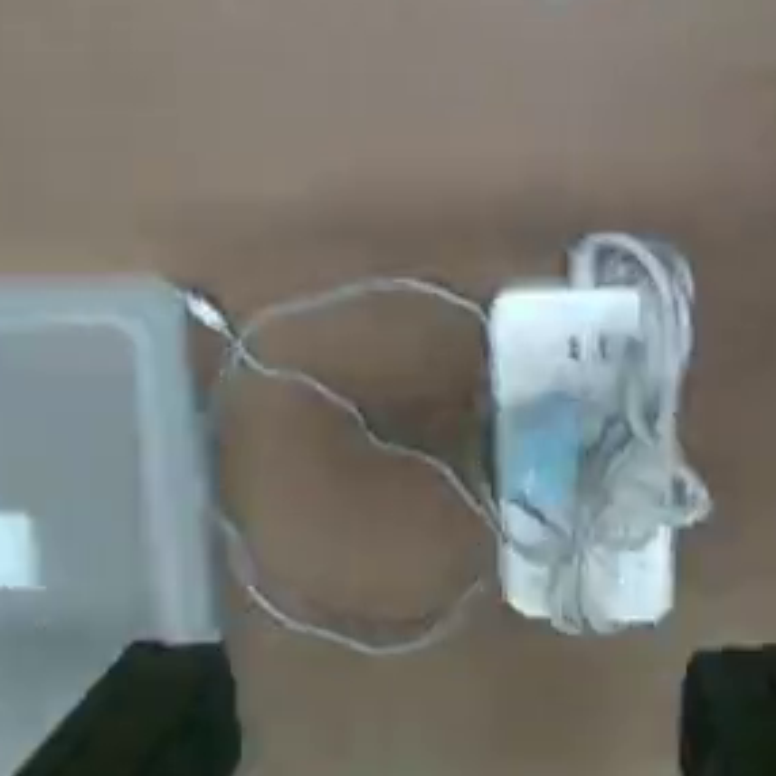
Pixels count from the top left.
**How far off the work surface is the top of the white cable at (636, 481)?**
roughly 6.5 centimetres

